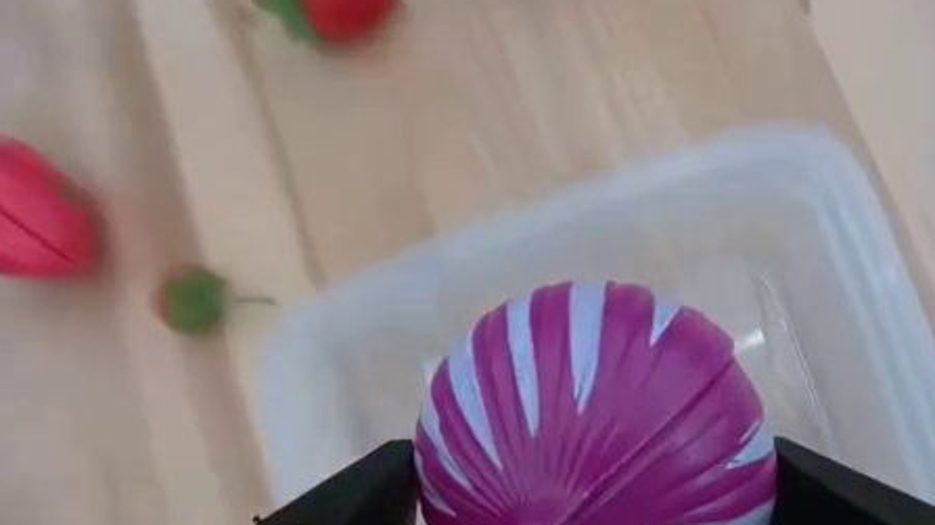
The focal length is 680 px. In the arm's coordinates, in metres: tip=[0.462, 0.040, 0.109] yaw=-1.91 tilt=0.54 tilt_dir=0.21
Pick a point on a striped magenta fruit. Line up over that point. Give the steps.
Striped magenta fruit: at (597, 463)
Going straight down, the gripper lands at: (584, 466)
Offset right in the picture ≈ 0.006 m
Offset up in the picture ≈ 0.002 m
Picture right, in the arm's axes = (cos(yaw), sin(yaw)) = (cos(-1.91), sin(-1.91)) = (-0.333, -0.943)
Picture up, in the arm's axes = (-sin(yaw), cos(yaw)) = (0.943, -0.333)
Move = offset right * picture right + offset up * picture up = 0.006 * (-0.333, -0.943) + 0.002 * (0.943, -0.333) = (0.000, -0.006) m
Goal = tip + move = (0.462, 0.040) + (0.000, -0.006) = (0.462, 0.034) m
Distance to move = sqrt(0.000^2 + (-0.006)^2) = 0.006 m
Lined up before moving (within 0.02 m)? 0.006 < 0.02, so yes
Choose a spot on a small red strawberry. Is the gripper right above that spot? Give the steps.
Small red strawberry: at (333, 5)
Going straight down, the gripper lands at: (584, 466)
Offset right in the picture ≈ -0.110 m
Offset up in the picture ≈ 0.155 m
Picture right, in the arm's axes = (cos(yaw), sin(yaw)) = (cos(-1.91), sin(-1.91)) = (-0.333, -0.943)
Picture up, in the arm's axes = (-sin(yaw), cos(yaw)) = (0.943, -0.333)
Move = offset right * picture right + offset up * picture up = -0.110 * (-0.333, -0.943) + 0.155 * (0.943, -0.333) = (0.183, 0.052) m
Goal = tip + move = (0.462, 0.040) + (0.183, 0.052) = (0.645, 0.092) m
Distance to move = sqrt(0.183^2 + 0.052^2) = 0.190 m
Lined up (within 0.02 m)? 0.190 >= 0.02, so no
